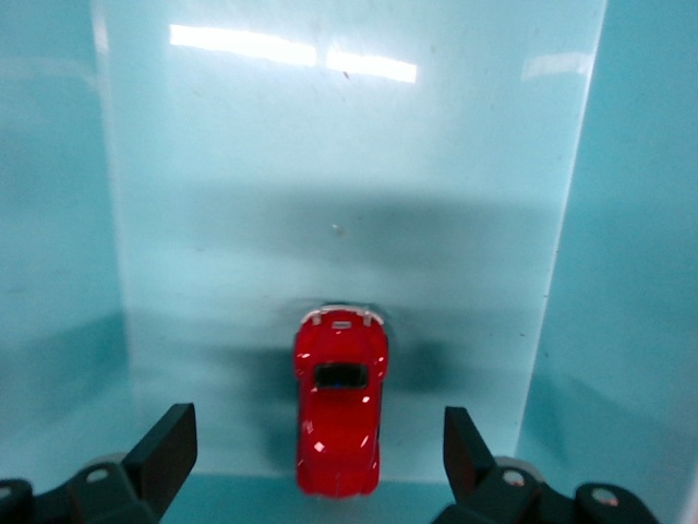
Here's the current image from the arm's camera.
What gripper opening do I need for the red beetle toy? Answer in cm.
3.8 cm
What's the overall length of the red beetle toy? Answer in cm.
9.4 cm
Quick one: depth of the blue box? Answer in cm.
19.8 cm
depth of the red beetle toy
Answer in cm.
19.2 cm
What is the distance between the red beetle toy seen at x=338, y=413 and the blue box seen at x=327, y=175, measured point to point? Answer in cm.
11.0 cm
